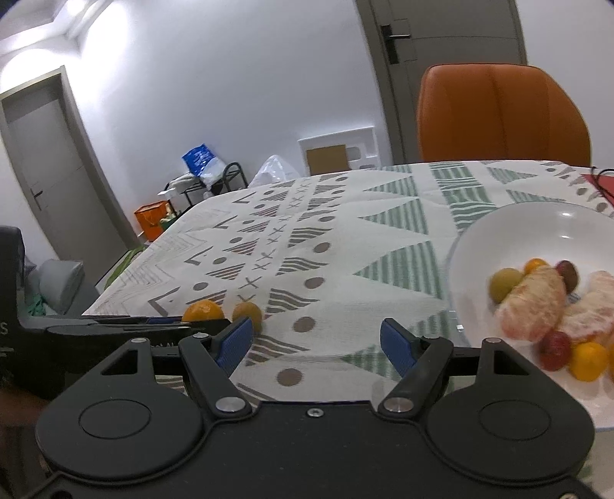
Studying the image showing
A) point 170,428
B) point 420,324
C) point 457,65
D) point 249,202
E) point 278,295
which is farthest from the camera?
point 457,65

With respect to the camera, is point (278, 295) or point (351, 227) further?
point (351, 227)

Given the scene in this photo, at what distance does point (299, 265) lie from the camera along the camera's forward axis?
0.922ft

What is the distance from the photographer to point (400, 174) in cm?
40.2

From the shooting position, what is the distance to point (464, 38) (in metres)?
1.021

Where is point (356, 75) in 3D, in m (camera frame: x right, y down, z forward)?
(0.227, -0.981, 1.344)

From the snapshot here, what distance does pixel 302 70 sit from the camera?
4.590 ft

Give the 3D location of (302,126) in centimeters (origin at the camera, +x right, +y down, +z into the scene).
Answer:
(-8.0, -76.9, 161.0)

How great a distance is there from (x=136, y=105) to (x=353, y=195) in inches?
90.75

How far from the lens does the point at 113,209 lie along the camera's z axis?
2.182 meters

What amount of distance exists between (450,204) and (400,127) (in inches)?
53.91

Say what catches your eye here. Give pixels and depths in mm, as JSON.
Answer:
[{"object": "white bowl", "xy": [510, 230], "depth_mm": 198}]

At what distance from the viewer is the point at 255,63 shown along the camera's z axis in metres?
1.424

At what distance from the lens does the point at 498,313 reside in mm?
145

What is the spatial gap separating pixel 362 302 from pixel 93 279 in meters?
2.750

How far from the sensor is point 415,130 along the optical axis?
144.1 centimetres

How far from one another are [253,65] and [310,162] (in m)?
0.724

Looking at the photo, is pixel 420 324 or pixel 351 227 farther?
pixel 351 227
